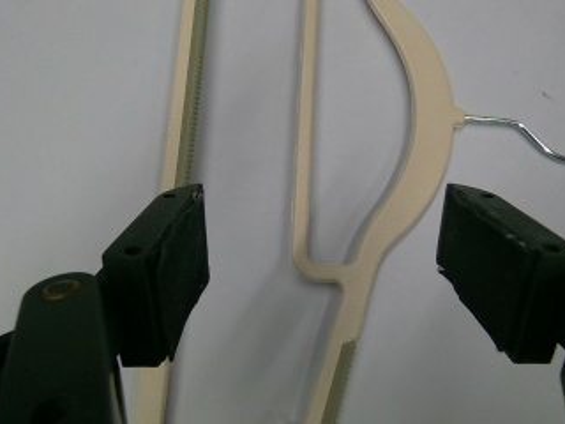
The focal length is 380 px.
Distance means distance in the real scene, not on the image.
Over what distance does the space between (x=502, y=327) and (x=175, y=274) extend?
0.230 feet

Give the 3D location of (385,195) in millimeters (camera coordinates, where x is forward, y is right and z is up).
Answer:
(172, 47, 8)

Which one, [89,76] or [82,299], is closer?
[82,299]

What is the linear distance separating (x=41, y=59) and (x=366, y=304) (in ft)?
0.61

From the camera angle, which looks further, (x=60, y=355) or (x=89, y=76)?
(x=89, y=76)

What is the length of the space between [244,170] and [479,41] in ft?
0.44

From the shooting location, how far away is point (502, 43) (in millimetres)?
185

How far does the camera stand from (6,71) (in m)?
0.18

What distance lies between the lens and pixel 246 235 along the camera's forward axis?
0.553ft

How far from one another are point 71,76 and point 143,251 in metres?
0.15

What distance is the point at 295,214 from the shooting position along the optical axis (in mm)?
170

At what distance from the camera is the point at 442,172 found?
17.2 cm

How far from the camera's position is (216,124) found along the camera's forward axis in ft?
0.58

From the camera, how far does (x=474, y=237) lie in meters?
0.09

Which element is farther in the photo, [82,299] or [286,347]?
[286,347]

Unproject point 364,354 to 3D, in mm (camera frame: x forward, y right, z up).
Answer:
(160, 35, -60)

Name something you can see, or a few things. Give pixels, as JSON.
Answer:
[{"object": "hanger", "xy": [415, 151]}]

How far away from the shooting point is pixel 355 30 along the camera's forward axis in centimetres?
18.6
